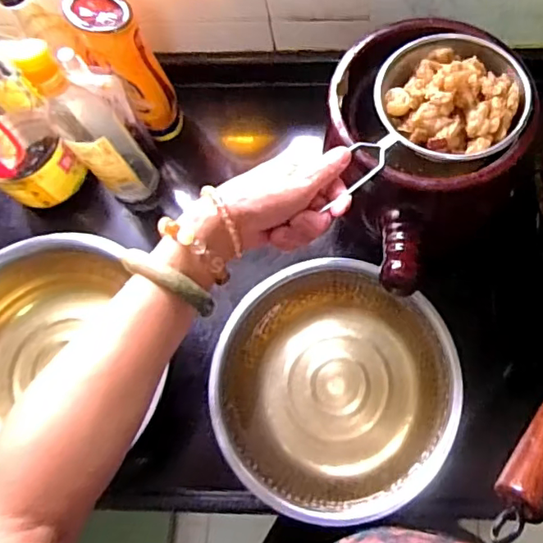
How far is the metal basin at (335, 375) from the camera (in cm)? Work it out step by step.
Opposite edges: (335, 258), (335, 527)
True size ≈ 27.3 cm
Size in pixels = 527 - 258 = 269 px
Focal length ≈ 540 px
Depth = focal length × true size / size in pixels = 540 × 27.3 / 269 = 54.8 cm
